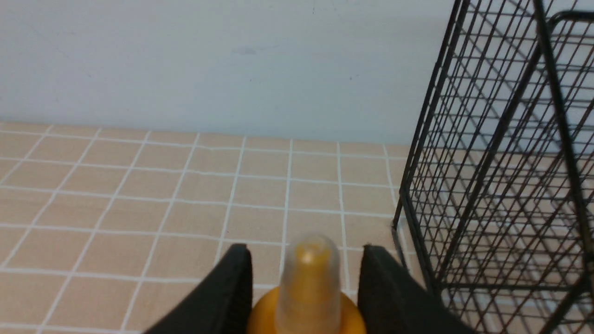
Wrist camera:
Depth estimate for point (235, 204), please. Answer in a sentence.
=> From the look of it, point (235, 204) is 370mm from the camera.
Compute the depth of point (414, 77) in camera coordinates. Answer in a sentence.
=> From the look of it, point (414, 77) is 430mm from the camera.
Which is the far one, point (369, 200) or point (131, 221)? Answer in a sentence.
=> Between point (369, 200) and point (131, 221), the more distant from the lens is point (369, 200).
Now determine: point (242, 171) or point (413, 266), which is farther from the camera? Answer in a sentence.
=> Of point (242, 171) and point (413, 266), the one with the larger depth is point (242, 171).
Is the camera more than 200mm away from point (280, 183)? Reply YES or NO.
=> YES
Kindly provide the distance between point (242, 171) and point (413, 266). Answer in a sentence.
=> The distance separating point (242, 171) and point (413, 266) is roughly 181mm.
